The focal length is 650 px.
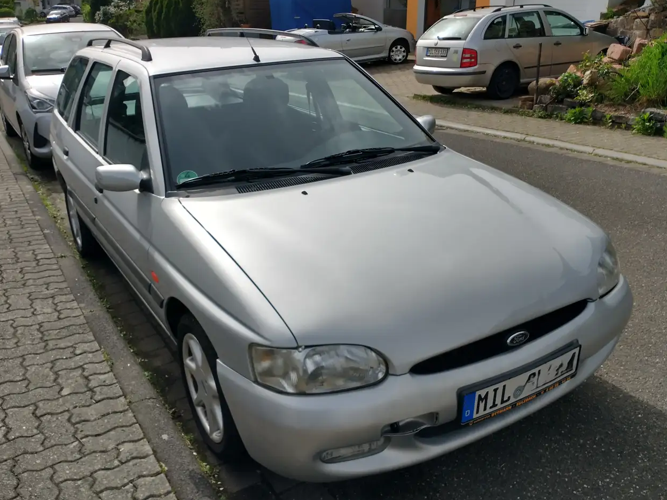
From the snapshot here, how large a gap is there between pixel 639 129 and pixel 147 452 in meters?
8.58

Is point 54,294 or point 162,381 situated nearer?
point 162,381

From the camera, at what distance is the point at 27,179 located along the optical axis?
8.10m

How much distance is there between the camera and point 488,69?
40.5 ft

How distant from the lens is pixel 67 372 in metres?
3.68

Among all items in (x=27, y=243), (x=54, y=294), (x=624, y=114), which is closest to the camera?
(x=54, y=294)

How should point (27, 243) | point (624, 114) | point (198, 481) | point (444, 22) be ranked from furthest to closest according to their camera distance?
1. point (444, 22)
2. point (624, 114)
3. point (27, 243)
4. point (198, 481)

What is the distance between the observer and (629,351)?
373 centimetres

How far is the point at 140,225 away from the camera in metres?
3.36

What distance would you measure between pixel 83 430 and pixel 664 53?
1011 centimetres

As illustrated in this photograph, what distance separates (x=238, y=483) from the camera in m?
2.86

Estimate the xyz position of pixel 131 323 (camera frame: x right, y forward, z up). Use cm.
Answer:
(-138, 440, -50)

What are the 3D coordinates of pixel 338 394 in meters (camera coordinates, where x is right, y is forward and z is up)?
(0.02, 2.31, -0.51)

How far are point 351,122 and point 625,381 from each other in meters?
2.08

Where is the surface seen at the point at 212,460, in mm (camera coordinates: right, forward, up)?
(-562, 3005, -983)

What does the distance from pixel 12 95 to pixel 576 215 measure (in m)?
8.40

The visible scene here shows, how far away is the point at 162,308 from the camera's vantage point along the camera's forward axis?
3161mm

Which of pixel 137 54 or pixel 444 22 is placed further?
pixel 444 22

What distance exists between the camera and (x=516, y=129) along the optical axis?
33.1 feet

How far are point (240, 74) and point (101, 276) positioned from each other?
7.58 ft

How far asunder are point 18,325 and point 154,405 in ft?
4.72

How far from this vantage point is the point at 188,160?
3.28m

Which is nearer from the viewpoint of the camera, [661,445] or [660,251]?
[661,445]
